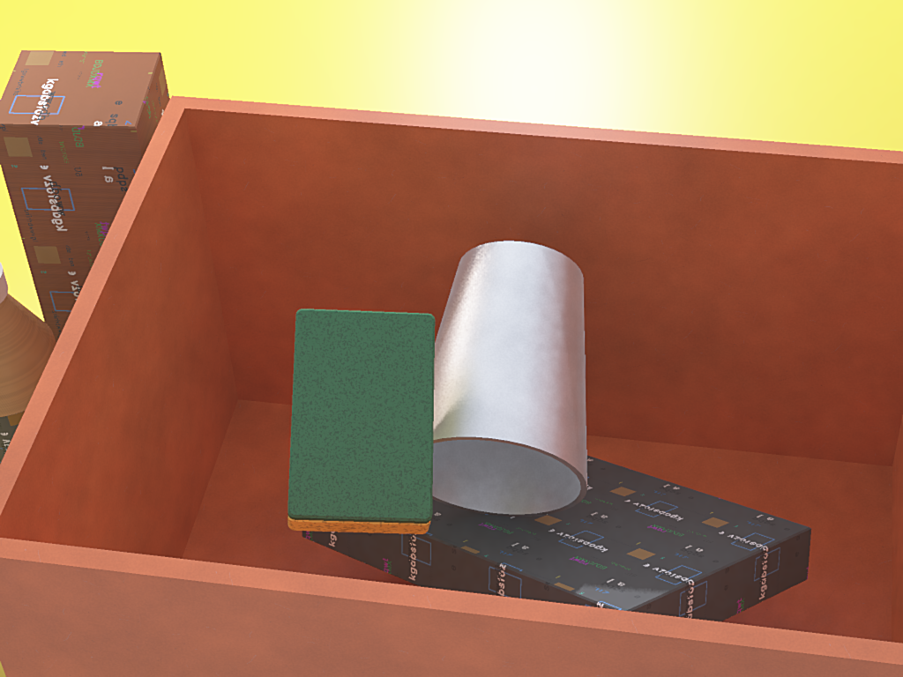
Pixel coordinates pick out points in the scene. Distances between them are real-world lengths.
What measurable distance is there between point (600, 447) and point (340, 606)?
36.0cm

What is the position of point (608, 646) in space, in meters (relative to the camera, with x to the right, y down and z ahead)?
(0.060, 0.117, 0.681)

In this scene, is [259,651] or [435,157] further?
[435,157]

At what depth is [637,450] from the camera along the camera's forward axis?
40.34 inches

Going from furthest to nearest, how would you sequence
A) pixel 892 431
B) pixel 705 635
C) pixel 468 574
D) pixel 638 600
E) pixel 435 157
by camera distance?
pixel 892 431, pixel 435 157, pixel 468 574, pixel 638 600, pixel 705 635

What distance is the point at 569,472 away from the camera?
85.8 cm

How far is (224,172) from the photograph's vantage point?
939 mm

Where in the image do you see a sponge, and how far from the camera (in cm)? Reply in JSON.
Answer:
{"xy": [361, 422], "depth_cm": 78.5}

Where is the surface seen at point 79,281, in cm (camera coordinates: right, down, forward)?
(-20.6, -3.1, 99.1)

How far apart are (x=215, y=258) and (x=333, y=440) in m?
0.236

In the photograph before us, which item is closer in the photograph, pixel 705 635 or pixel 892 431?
pixel 705 635

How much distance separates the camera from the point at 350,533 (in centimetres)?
89.0

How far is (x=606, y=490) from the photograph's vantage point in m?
0.913

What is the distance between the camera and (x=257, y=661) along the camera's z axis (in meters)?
0.731

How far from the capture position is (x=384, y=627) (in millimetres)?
698

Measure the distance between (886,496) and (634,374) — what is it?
0.510 feet

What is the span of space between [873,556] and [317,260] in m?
0.339

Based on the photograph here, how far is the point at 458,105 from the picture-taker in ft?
4.145
